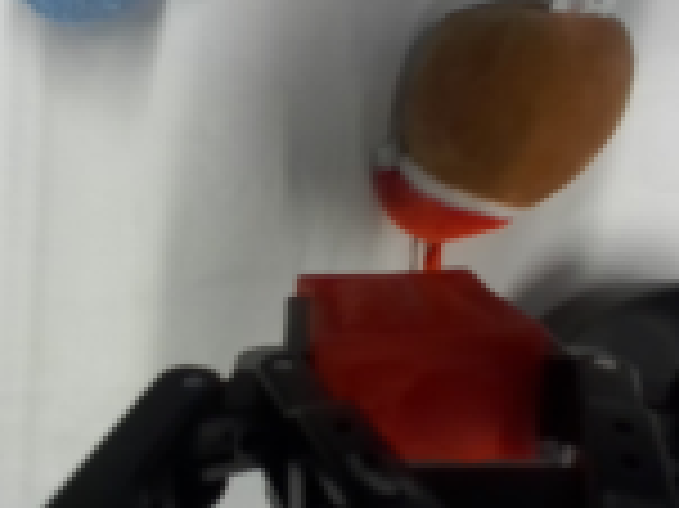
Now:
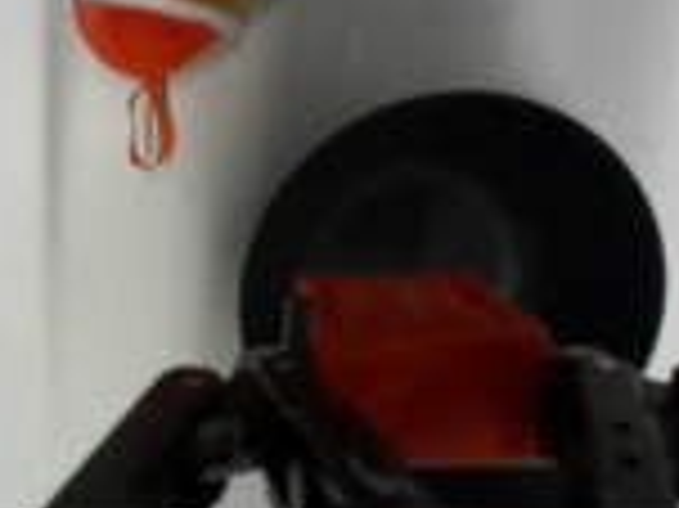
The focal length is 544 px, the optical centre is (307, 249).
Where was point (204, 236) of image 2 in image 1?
hidden
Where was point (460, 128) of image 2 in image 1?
[677, 295]
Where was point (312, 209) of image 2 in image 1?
hidden
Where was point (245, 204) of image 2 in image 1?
hidden
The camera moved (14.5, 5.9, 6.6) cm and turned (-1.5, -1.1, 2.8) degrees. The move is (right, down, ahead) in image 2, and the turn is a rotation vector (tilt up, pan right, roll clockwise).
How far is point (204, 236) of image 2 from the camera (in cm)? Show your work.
Same point in image 1: hidden, so can't triangulate
Depth ≈ 27.1 cm
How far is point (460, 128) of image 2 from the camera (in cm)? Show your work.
Same point in image 1: (677, 295)
Lens distortion: small
With the camera's turn undone = (677, 295) rotated by (1.5, 1.1, -2.8) degrees = (693, 263)
Disparity in x = 693 - 460 = 233 px
Pixels from centre = 693 - 307 = 386 px
Depth = (focal length × move right - pixels from centre × move ahead) / disparity = (544 × 14.5 - 386 × 6.6) / 233 = (7888 - 2547.6) / 233 = 5340.4 / 233 = 22.9 cm
